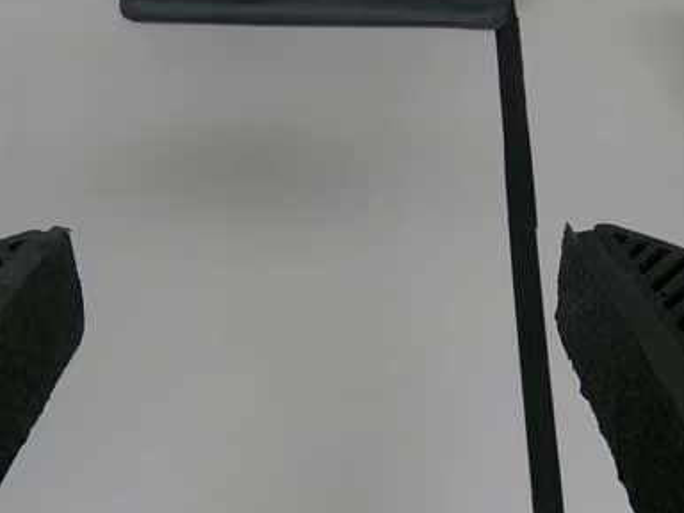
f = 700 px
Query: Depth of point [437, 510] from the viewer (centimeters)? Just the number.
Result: 40.6
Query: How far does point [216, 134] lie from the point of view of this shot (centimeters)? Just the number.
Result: 49.6
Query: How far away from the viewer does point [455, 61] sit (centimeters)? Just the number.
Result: 51.6
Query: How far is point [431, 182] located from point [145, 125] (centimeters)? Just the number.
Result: 20.8
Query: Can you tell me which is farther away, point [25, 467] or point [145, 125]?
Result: point [145, 125]
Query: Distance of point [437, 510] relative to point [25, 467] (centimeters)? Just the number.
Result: 23.8
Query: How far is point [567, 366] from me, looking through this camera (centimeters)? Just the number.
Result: 43.3
